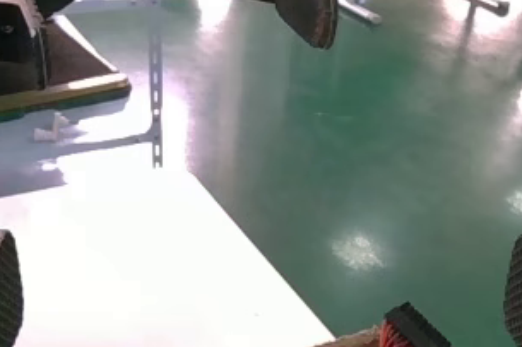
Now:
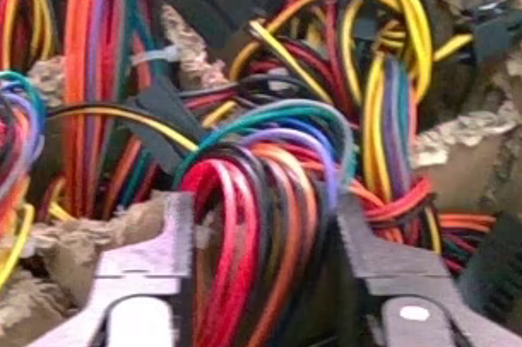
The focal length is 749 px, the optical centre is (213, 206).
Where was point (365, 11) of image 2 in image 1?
out of view
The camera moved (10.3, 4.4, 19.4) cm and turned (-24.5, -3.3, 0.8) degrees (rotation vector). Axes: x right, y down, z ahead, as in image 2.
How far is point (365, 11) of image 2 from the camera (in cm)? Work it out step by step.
In image 1: out of view, so can't triangulate
Depth: about 18.9 cm
